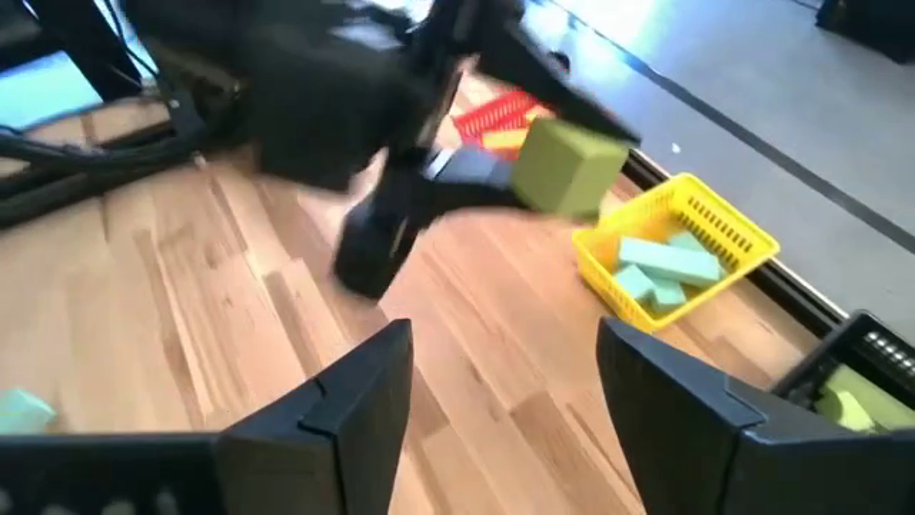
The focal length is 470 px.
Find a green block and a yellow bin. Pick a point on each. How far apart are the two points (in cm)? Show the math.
Green block: at (569, 159), depth ~ 20.6 cm
Yellow bin: at (678, 206), depth ~ 48.0 cm
Difference in the image plane ~ 17.4 cm
Depth difference = 48.0 - 20.6 = 27.4 cm
Straight-line distance = sqrt(difference in the image plane**2 + depth difference**2) = sqrt(17.4**2 + 27.4**2) = 32.5 cm
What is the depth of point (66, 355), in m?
0.43
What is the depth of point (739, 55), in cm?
219.8
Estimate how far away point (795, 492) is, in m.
0.05
